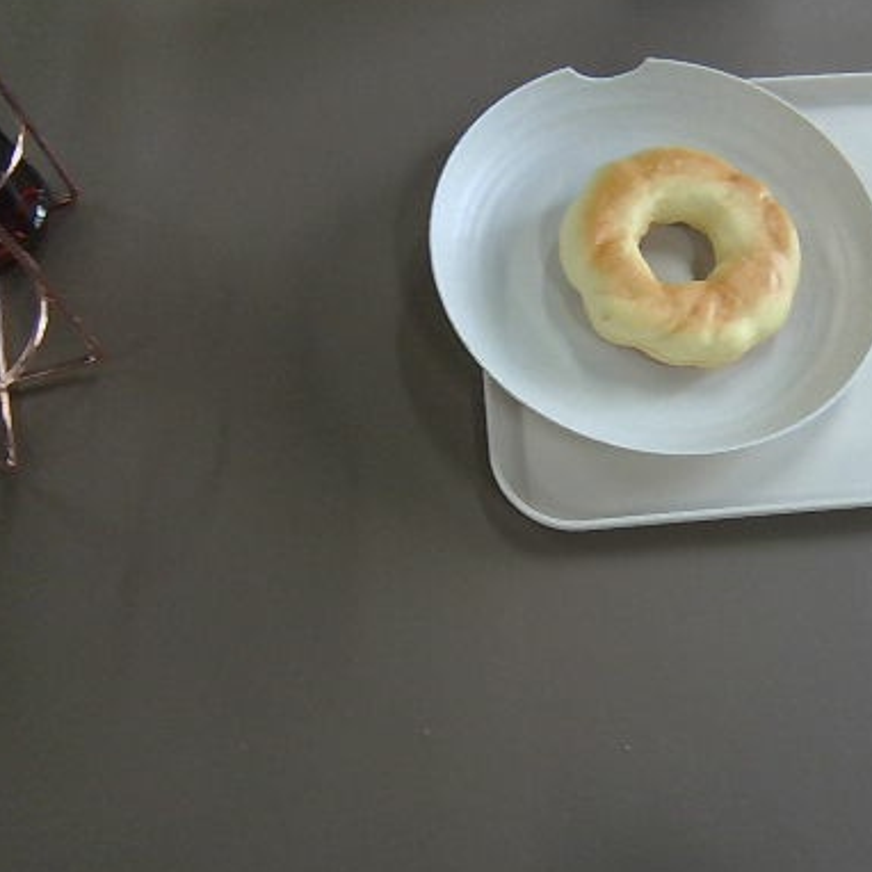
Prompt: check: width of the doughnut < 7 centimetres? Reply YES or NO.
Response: NO

